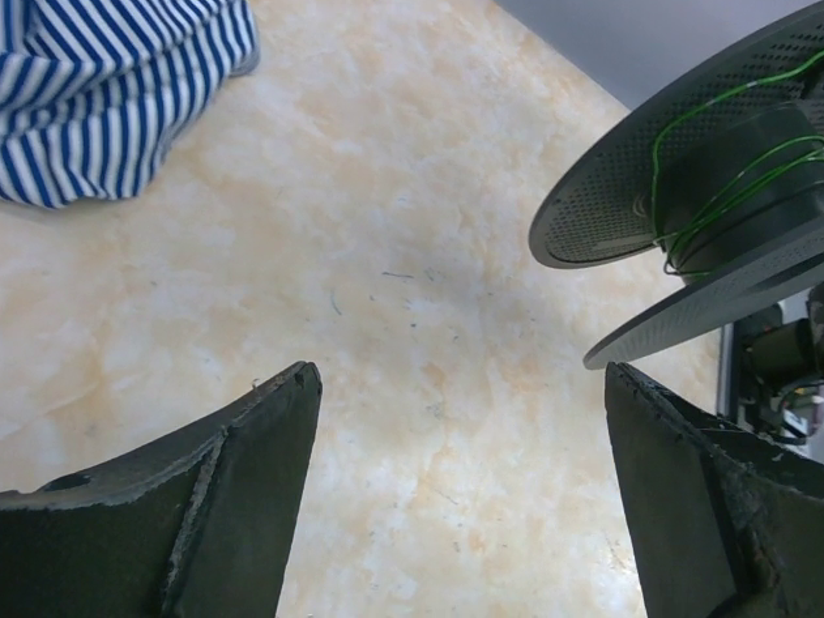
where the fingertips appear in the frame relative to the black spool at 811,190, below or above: below
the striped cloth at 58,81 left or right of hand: left
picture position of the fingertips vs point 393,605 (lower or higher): higher
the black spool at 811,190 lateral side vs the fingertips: right
